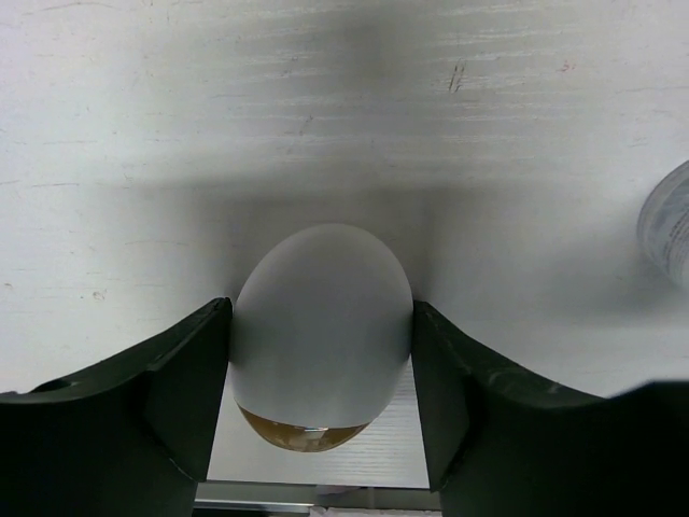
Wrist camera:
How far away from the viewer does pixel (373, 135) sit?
Close to 115 millimetres.

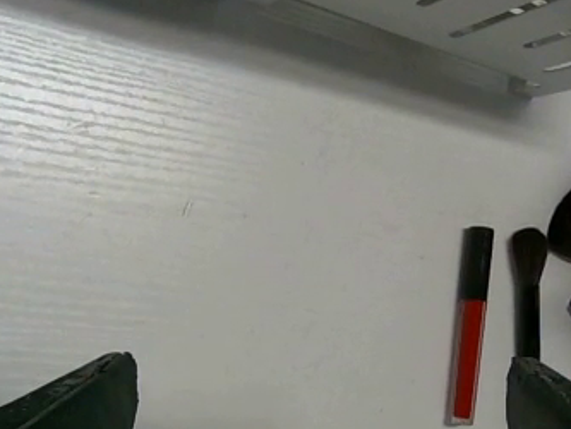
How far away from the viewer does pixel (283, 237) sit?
Close to 300 millimetres.

